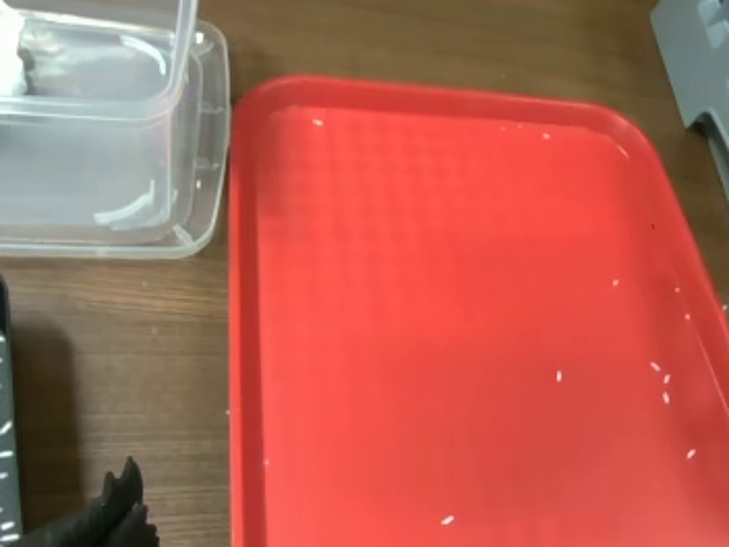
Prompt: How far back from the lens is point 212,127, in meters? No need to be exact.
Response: 0.42 m

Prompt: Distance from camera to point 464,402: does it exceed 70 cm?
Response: No

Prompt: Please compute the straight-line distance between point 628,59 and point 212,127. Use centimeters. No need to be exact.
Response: 35 cm

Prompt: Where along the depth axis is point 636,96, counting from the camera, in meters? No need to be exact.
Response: 0.53 m

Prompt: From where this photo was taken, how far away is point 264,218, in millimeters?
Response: 401 mm

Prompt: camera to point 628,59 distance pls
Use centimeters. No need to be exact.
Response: 55 cm

